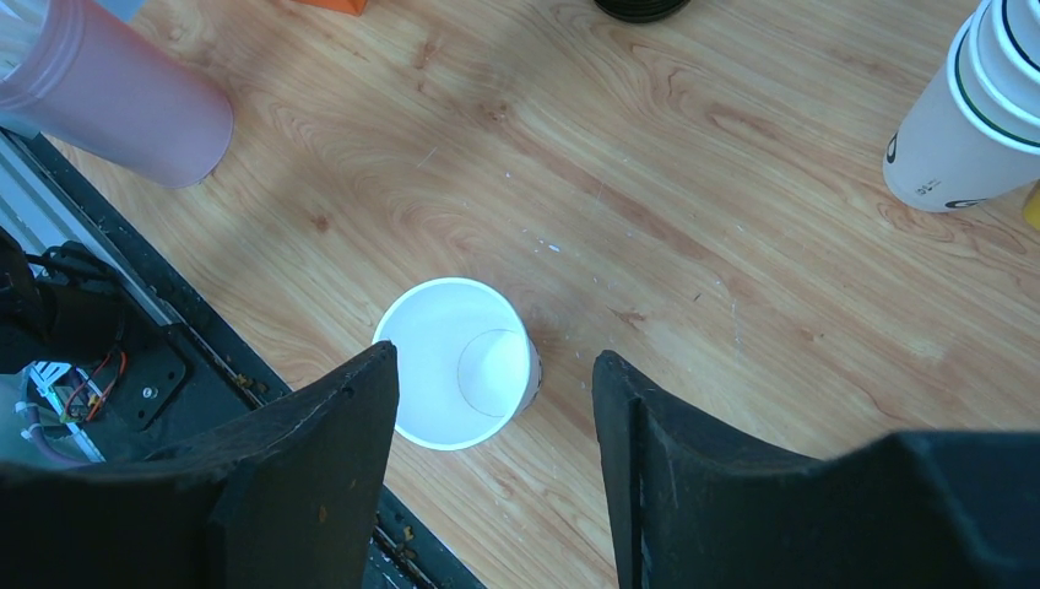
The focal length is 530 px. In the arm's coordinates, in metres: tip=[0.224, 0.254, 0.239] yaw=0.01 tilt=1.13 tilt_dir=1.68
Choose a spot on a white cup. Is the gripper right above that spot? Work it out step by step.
White cup: pixel (453, 325)
Where the gripper would land: (580, 392)
Offset right in the picture ~ -0.075 m
Offset up in the picture ~ 0.041 m
Picture right, in the arm's axes = (cos(yaw), sin(yaw)) = (cos(0.01), sin(0.01)) = (1.000, 0.010)
Picture up, in the arm's axes = (-sin(yaw), cos(yaw)) = (-0.010, 1.000)
Move = offset right * picture right + offset up * picture up = -0.075 * (1.000, 0.010) + 0.041 * (-0.010, 1.000) = (-0.075, 0.040) m
Target = tip + move = (0.224, 0.254) + (-0.075, 0.040) = (0.149, 0.294) m
Length of the move = sqrt((-0.075)**2 + 0.040**2) = 0.085 m
Lined up (within 0.02 m)? 0.085 >= 0.02, so no
